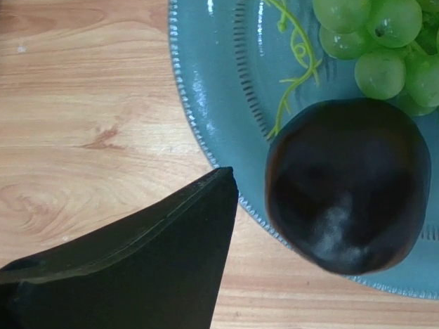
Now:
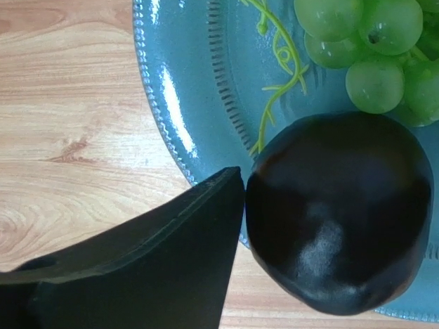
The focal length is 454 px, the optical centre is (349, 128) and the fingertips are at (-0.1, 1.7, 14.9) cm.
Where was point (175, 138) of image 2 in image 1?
[200, 124]
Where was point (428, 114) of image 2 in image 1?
[426, 101]
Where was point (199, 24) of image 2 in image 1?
[225, 23]
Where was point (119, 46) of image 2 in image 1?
[151, 42]
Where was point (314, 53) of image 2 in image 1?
[328, 46]
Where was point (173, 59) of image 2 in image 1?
[202, 53]
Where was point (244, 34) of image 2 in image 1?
[265, 34]
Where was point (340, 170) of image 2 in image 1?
[349, 144]
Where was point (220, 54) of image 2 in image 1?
[243, 49]
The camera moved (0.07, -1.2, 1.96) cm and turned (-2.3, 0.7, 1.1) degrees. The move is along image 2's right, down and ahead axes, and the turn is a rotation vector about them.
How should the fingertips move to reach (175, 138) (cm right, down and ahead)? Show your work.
Same point in image 1: (200, 124)
Lens distortion: small
Corrected for the turn = (200, 124) rotated by (2.3, -0.7, -1.1) degrees = (193, 109)
Disparity in y = 109 - 138 = -29 px
Pixels from centre = 109 - 128 = -19 px
Depth = (focal length · move down - pixels from centre · move ahead) / disparity = (454 · (-1.2) - (-19) · 1.96) / (-29) = (-544.8 - (-37.24)) / (-29) = -507.56 / (-29) = 17.5 cm
Right of the camera = (x - centre x) · depth / focal length = (175 - 349) · 17.5 / 454 = -6.7 cm
Down from the camera = (y - centre y) · depth / focal length = (138 - 128) · 17.5 / 454 = 0.4 cm
Offset = (right, down, depth) - fingertips = (-6.7, 0.4, 17.5) - (-0.1, 1.7, 14.9) = (-6.6, -1.3, 2.6) cm
Would closing now pinch that exact spot? no
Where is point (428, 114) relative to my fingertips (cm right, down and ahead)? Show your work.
Same point in image 1: (426, 101)
Lens distortion: small
Corrected for the turn = (426, 101) rotated by (2.3, -0.7, -1.1) degrees = (420, 81)
Disparity in y = 81 - 114 = -33 px
Pixels from centre = 81 - 128 = -47 px
Depth = (focal length · move down - pixels from centre · move ahead) / disparity = (454 · (-1.2) - (-47) · 1.96) / (-33) = (-544.8 - (-92.12)) / (-33) = -452.68 / (-33) = 13.7 cm
Right of the camera = (x - centre x) · depth / focal length = (428 - 349) · 13.7 / 454 = 2.4 cm
Down from the camera = (y - centre y) · depth / focal length = (114 - 128) · 13.7 / 454 = -0.4 cm
Offset = (right, down, depth) - fingertips = (2.4, -0.4, 13.7) - (-0.1, 1.7, 14.9) = (2.5, -2.1, -1.2) cm
Would closing now pinch that exact spot? no
